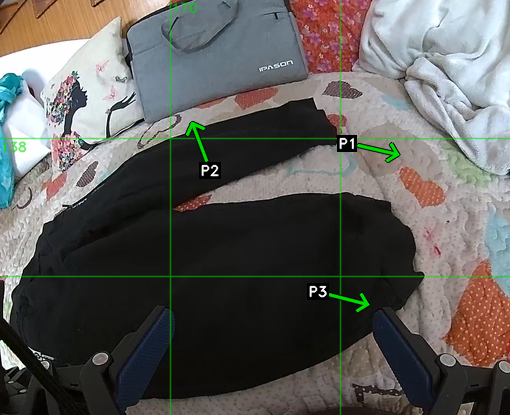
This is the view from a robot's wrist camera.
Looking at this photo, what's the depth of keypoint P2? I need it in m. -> 0.42
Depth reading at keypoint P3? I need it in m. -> 0.13
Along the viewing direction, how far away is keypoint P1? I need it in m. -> 0.24
